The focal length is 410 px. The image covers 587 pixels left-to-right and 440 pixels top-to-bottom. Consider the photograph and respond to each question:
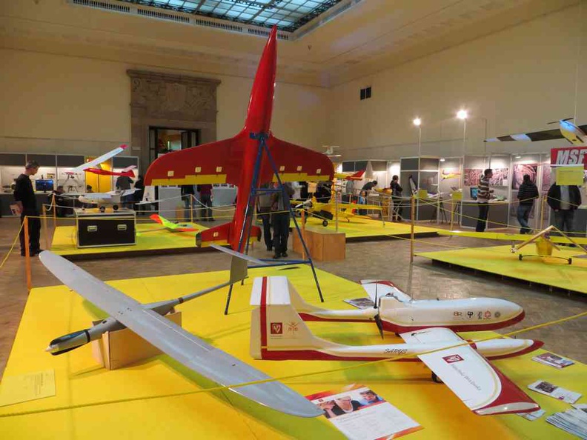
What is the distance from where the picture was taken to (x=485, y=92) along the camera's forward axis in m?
14.1

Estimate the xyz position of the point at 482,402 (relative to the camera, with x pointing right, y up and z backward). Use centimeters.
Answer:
(99, -96, -215)

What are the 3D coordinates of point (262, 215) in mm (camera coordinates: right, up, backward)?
(-647, 86, -8633)

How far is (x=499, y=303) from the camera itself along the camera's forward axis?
3.43m

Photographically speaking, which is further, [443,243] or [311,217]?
[311,217]

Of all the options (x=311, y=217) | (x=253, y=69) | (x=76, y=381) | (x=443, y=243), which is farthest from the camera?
(x=253, y=69)

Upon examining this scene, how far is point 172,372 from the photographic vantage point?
3121 mm

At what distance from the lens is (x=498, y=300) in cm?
347

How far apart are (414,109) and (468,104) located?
8.70ft

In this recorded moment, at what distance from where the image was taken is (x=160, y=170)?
4570mm

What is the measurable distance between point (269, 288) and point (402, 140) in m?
15.8

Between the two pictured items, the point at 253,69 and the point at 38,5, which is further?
the point at 253,69

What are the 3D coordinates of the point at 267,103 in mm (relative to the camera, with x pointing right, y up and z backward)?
(-291, 1291, -4543)

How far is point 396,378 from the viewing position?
3.04 meters

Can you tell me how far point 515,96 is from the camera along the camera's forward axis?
13273 millimetres

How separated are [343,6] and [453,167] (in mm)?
6929

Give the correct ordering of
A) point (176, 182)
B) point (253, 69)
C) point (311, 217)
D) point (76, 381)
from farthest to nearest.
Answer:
1. point (253, 69)
2. point (311, 217)
3. point (176, 182)
4. point (76, 381)

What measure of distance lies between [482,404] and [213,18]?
666 inches

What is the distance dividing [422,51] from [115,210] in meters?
13.3

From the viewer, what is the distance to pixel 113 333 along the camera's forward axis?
10.1 ft

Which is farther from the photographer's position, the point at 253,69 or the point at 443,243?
the point at 253,69

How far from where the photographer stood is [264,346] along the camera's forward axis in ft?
9.38

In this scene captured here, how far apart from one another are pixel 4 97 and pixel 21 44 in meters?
2.14
